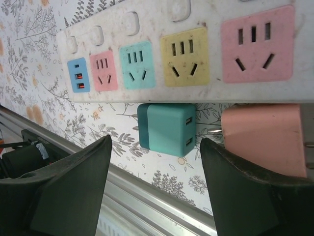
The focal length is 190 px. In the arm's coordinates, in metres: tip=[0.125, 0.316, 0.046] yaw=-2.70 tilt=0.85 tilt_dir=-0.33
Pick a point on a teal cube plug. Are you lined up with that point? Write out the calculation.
Teal cube plug: pixel (166, 129)
Going straight down, the gripper lands at: (162, 138)
Gap right in the picture ≈ 0.003 m
Gap up in the picture ≈ 0.009 m
Picture right, in the arm's axes = (cos(yaw), sin(yaw)) = (cos(-2.70), sin(-2.70)) = (-0.904, -0.427)
Picture up, in the arm's axes = (-sin(yaw), cos(yaw)) = (0.427, -0.904)
Move = gap right * picture right + gap up * picture up = 0.003 * (-0.904, -0.427) + 0.009 * (0.427, -0.904) = (0.001, -0.009) m
Target = tip + move = (0.125, 0.316) + (0.001, -0.009) = (0.126, 0.307) m
Length of the move = sqrt(0.001^2 + (-0.009)^2) = 0.009 m
Lined up (within 0.02 m)? 0.009 < 0.02, so yes
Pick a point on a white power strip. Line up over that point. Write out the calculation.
White power strip: pixel (196, 63)
Going straight down, the gripper lands at: (162, 138)
Gap right in the picture ≈ 0.027 m
Gap up in the picture ≈ 0.059 m
Picture right, in the arm's axes = (cos(yaw), sin(yaw)) = (cos(-2.70), sin(-2.70)) = (-0.904, -0.427)
Picture up, in the arm's axes = (-sin(yaw), cos(yaw)) = (0.427, -0.904)
Move = gap right * picture right + gap up * picture up = 0.027 * (-0.904, -0.427) + 0.059 * (0.427, -0.904) = (0.001, -0.065) m
Target = tip + move = (0.125, 0.316) + (0.001, -0.065) = (0.126, 0.251) m
Length of the move = sqrt(0.001^2 + (-0.065)^2) = 0.065 m
Already lined up (within 0.02 m)? 0.065 >= 0.02, so no
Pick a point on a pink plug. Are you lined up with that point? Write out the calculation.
Pink plug: pixel (263, 140)
Going straight down, the gripper lands at: (162, 138)
Gap right in the picture ≈ 0.071 m
Gap up in the picture ≈ 0.019 m
Picture right, in the arm's axes = (cos(yaw), sin(yaw)) = (cos(-2.70), sin(-2.70)) = (-0.904, -0.427)
Picture up, in the arm's axes = (-sin(yaw), cos(yaw)) = (0.427, -0.904)
Move = gap right * picture right + gap up * picture up = 0.071 * (-0.904, -0.427) + 0.019 * (0.427, -0.904) = (-0.056, -0.047) m
Target = tip + move = (0.125, 0.316) + (-0.056, -0.047) = (0.069, 0.269) m
Length of the move = sqrt((-0.056)^2 + (-0.047)^2) = 0.073 m
Lined up (within 0.02 m)? 0.073 >= 0.02, so no
